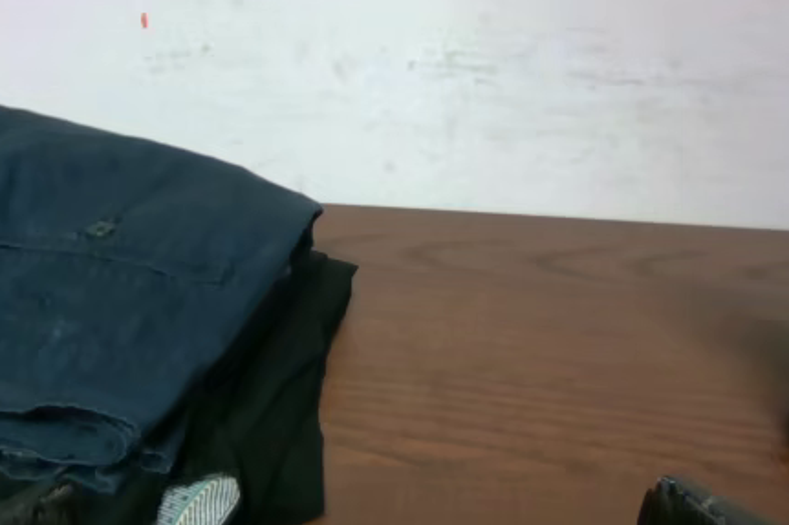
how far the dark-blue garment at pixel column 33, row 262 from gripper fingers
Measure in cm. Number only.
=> 23.8
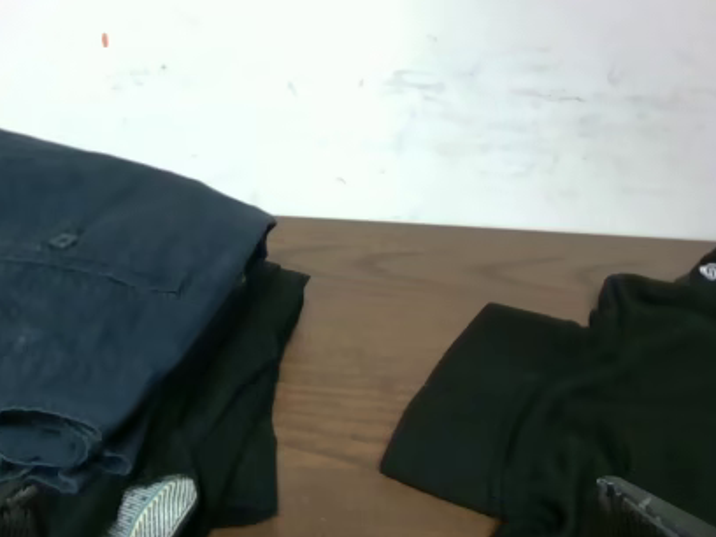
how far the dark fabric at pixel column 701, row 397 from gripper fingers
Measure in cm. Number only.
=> 38.3
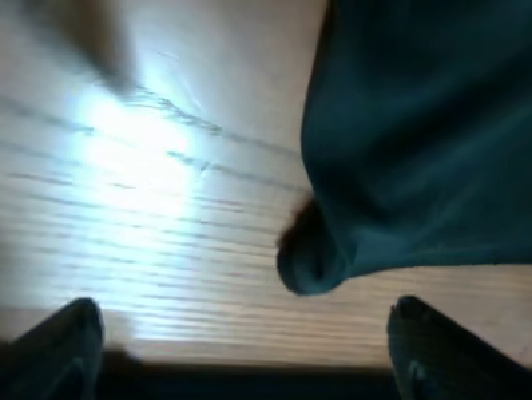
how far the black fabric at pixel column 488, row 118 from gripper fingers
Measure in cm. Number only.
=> 10.9
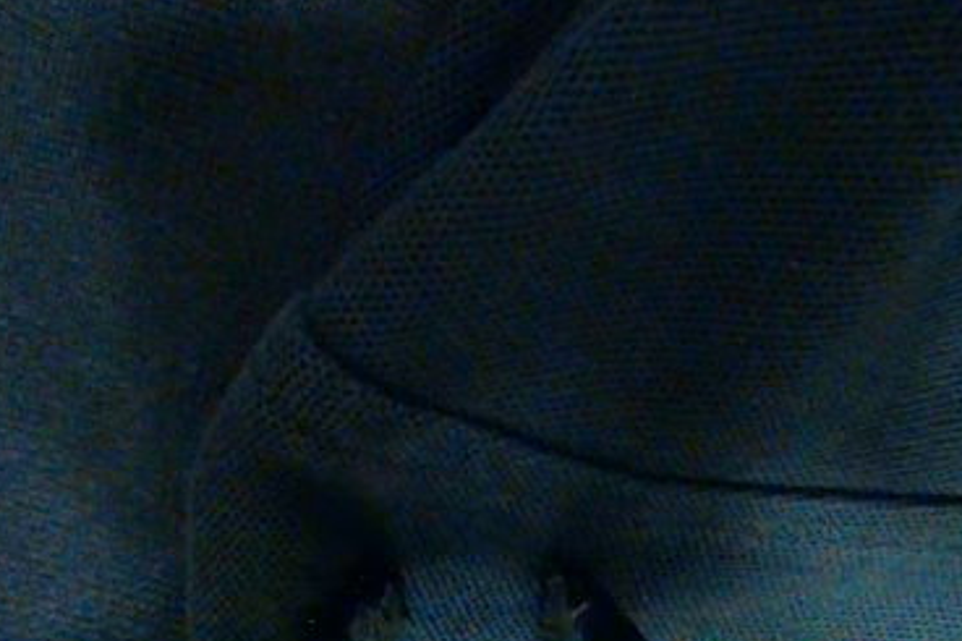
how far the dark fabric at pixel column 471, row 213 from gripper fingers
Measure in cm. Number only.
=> 4.5
